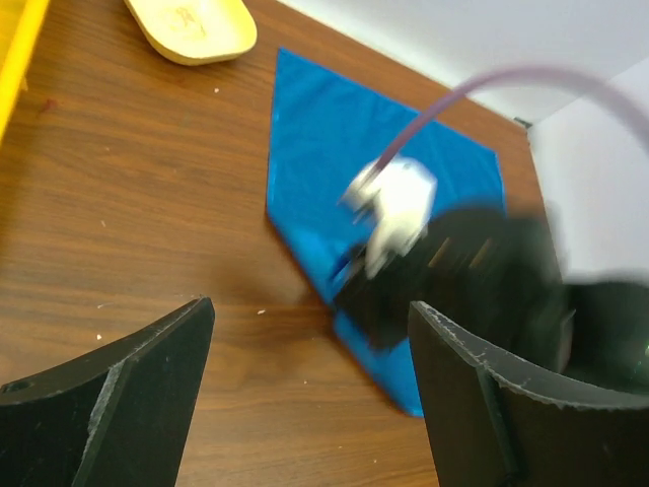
Estimate depth: the napkin near (314, 142). Roughly 536mm
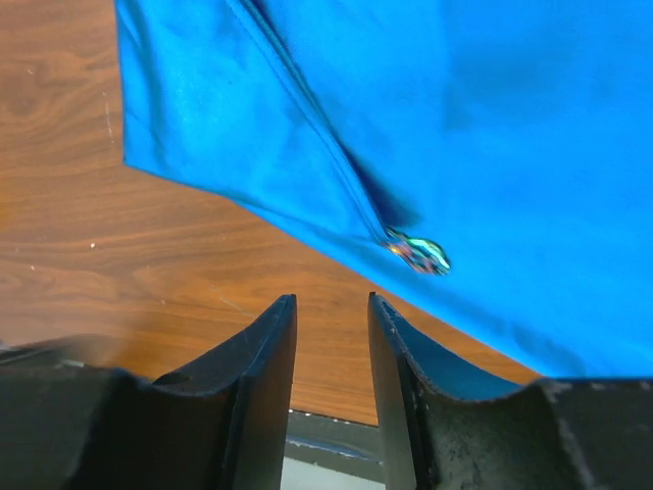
Estimate depth: the napkin near (459, 123). Roughly 200mm
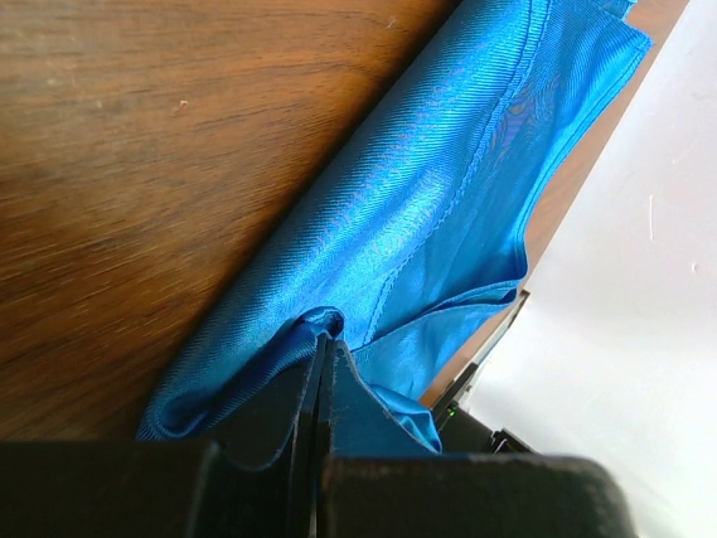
Estimate depth: the napkin near (444, 195). Roughly 137mm
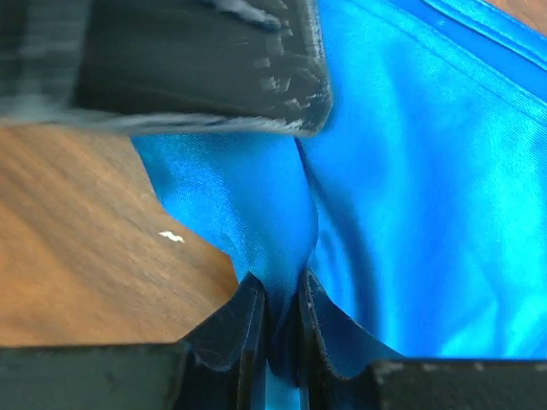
Estimate depth: the napkin near (436, 178). Roughly 145mm
